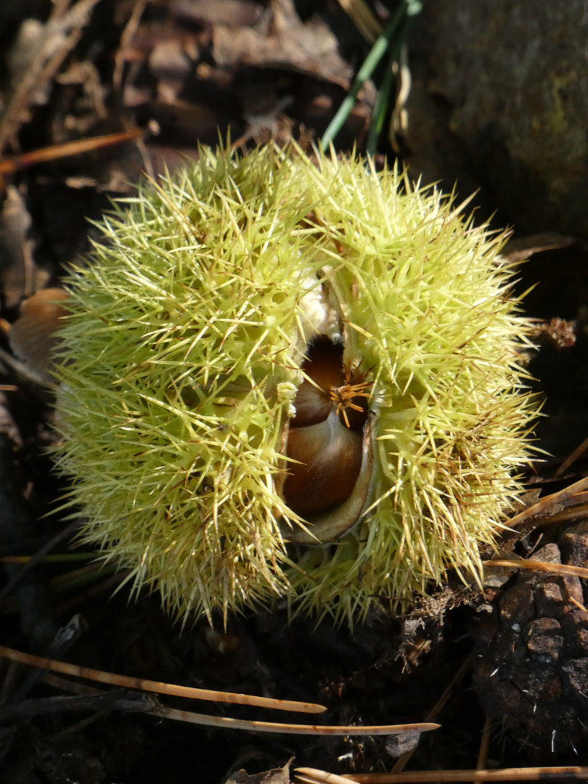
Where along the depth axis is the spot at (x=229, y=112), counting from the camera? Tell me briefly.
The depth of the spot at (x=229, y=112) is 186 mm.
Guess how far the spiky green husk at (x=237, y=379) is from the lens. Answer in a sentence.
The z-distance from the camera to the spiky green husk at (x=237, y=379) is 130 mm.
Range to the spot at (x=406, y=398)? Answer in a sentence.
In this image, the depth of the spot at (x=406, y=398) is roughly 131 mm.
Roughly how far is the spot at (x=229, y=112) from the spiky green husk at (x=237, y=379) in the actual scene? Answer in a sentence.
The Euclidean distance from the spot at (x=229, y=112) to the spiky green husk at (x=237, y=379) measures 77 mm.
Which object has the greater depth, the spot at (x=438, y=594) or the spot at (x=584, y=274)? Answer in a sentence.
Of the spot at (x=438, y=594) and the spot at (x=584, y=274), the camera is farther from the spot at (x=584, y=274).
